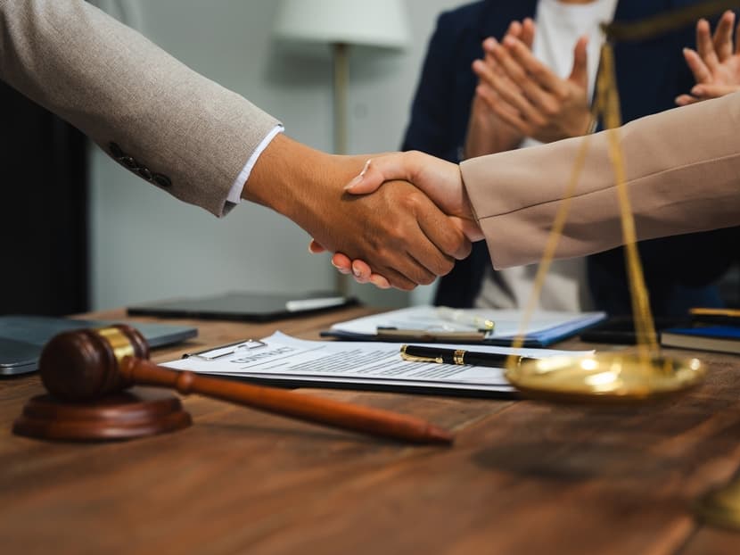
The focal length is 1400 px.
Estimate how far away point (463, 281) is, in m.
1.91
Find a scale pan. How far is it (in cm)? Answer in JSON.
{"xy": [604, 377], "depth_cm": 77.1}
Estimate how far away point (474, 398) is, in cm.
97.1
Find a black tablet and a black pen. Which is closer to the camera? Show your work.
Black tablet: at (242, 305), depth ≈ 154.5 cm
Black pen: at (456, 357), depth ≈ 106.0 cm
Depths: 106.0 < 154.5
Closer to the camera: black pen
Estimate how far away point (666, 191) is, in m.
1.12
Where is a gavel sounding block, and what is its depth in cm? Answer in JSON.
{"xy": [103, 417], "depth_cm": 85.6}
